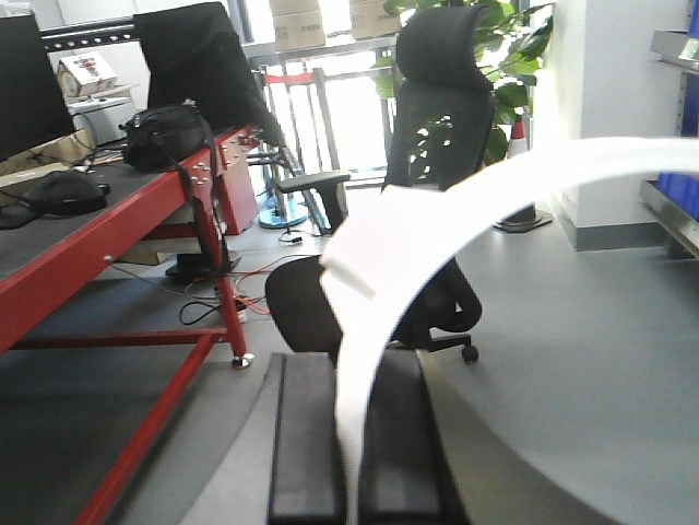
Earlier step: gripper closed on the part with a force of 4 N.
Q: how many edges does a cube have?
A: 12
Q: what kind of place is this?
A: a workshop or lab-style office
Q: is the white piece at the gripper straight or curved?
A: curved
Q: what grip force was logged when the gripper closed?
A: 4 N
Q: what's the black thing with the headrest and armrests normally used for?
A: sitting at a desk
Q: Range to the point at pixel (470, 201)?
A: about 0.09 m
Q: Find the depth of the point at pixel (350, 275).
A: about 0.10 m
